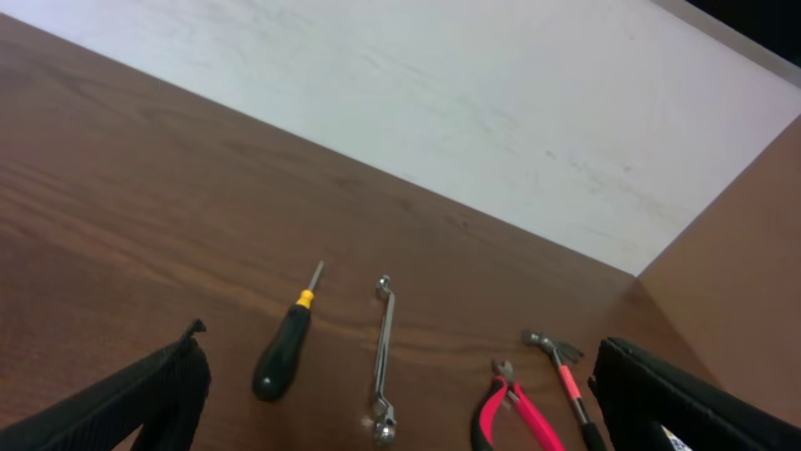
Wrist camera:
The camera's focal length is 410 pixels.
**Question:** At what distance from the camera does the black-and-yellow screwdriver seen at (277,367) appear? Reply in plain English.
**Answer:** Measured from the camera, the black-and-yellow screwdriver is 25.4 centimeters away.

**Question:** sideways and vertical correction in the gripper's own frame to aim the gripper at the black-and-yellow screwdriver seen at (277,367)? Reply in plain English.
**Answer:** In the gripper frame, pointing the fingers straight at the black-and-yellow screwdriver seen at (277,367) calls for a shift of 7.6 centimeters to the left and 11.6 centimeters down.

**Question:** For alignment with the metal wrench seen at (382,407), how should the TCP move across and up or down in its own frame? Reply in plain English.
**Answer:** The sideways and vertical offset from the gripper's axis to the metal wrench seen at (382,407) is 1.1 centimeters to the left and 15.8 centimeters down.

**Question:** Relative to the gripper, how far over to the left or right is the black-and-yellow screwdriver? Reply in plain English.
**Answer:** The off-center distance of the black-and-yellow screwdriver from the gripper centerline is 7.6 centimeters to the left.

